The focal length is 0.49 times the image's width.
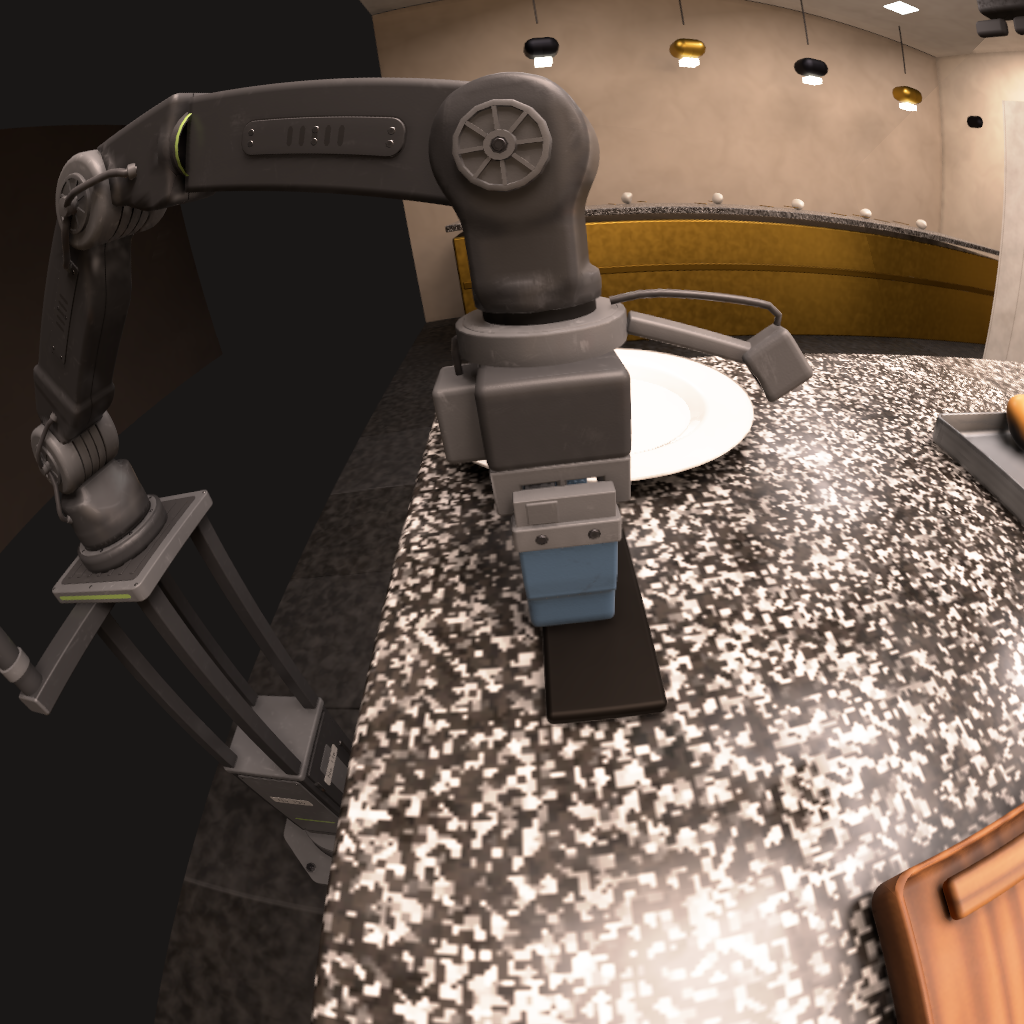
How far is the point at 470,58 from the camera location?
334.8cm

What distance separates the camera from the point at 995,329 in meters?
2.24

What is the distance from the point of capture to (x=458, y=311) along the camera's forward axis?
4947 mm

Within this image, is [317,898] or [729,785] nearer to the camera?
[729,785]

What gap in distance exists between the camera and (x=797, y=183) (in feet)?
12.95

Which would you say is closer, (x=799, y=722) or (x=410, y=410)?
(x=799, y=722)

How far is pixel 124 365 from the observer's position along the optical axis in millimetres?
4061

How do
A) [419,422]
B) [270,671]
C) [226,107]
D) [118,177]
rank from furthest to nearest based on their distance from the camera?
[419,422] → [270,671] → [118,177] → [226,107]

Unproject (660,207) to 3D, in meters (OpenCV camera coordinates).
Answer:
(1.041, -2.134, 2.929)

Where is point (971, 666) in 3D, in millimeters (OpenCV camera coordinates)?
(226, 76, 162)

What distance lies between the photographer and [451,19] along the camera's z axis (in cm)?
307.0

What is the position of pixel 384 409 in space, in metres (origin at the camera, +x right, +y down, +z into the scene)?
(-0.824, -0.663, 3.098)

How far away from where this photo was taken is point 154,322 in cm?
451.5

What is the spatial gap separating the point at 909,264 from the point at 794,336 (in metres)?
1.45

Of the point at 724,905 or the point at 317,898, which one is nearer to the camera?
the point at 724,905

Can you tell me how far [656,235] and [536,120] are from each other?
12.085 feet

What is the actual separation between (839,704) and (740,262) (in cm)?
395.9

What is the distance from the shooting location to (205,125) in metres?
0.18

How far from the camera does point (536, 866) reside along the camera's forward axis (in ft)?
0.47

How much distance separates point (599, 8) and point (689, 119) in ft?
4.88

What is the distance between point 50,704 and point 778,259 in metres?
4.39

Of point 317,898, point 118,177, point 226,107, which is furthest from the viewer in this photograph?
point 317,898

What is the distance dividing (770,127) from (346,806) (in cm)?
606.3
